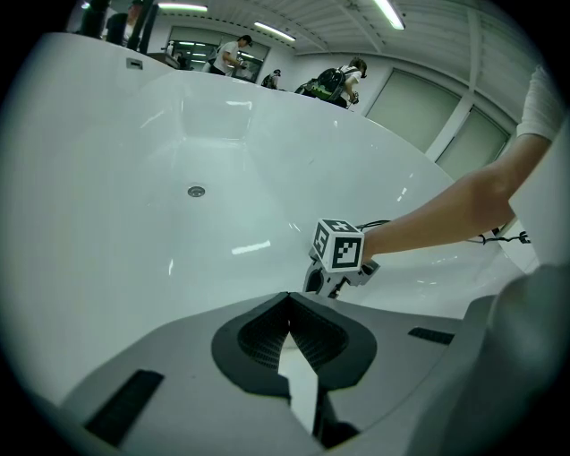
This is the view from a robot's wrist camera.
### At what distance from the camera does point (322,167) appear in centimeters?
48.5 cm.

### Can you tell me which is farther away, point (364,154) or point (223,176)?
Point (223,176).

### How far would I have to move to get from point (364,154) to point (322,105) in a straight line in centimeters?
31.4 cm.

### Which one is closer up, point (322,105) or point (240,262)?
Point (240,262).

### Using depth, how far is point (358,139) from point (322,167) in centimeters?
16.5 cm.

